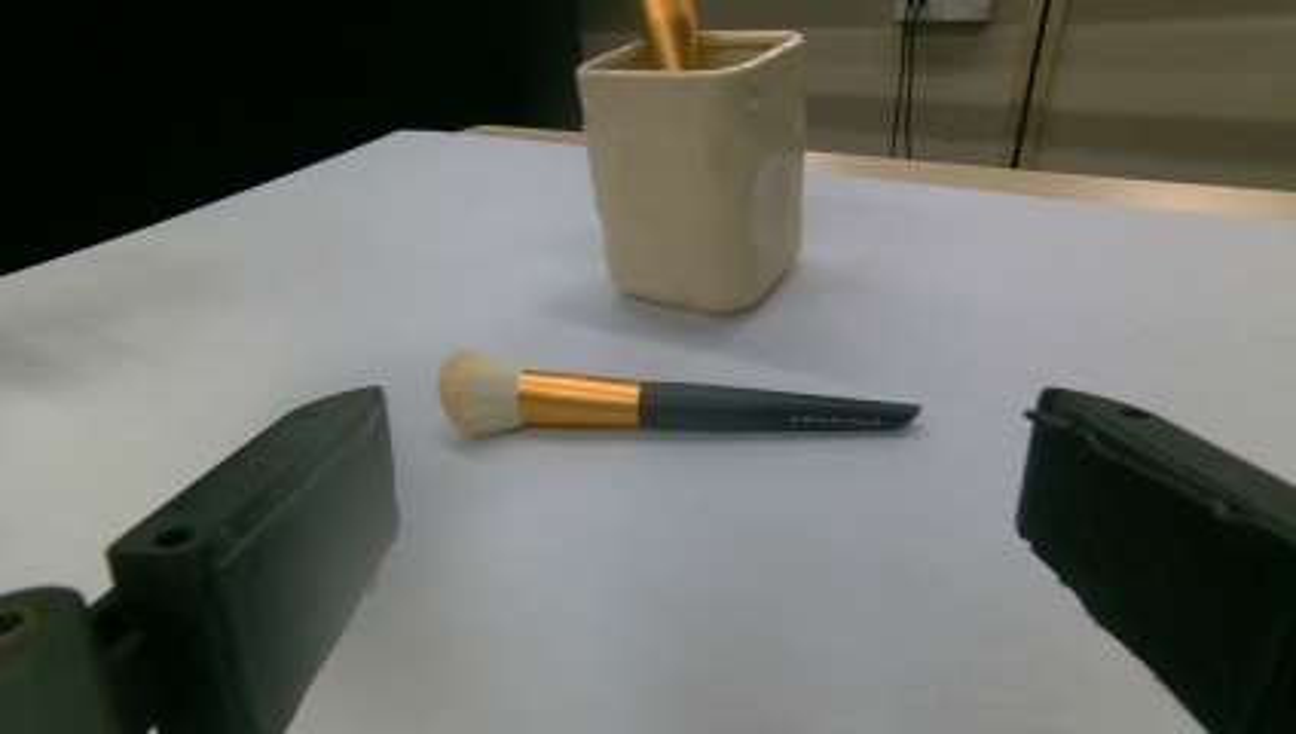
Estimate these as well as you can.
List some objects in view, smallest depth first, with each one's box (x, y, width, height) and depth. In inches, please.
- makeup brush: [437, 352, 483, 85], 9.7 in
- beige ceramic cup: [578, 31, 226, 281], 10.5 in

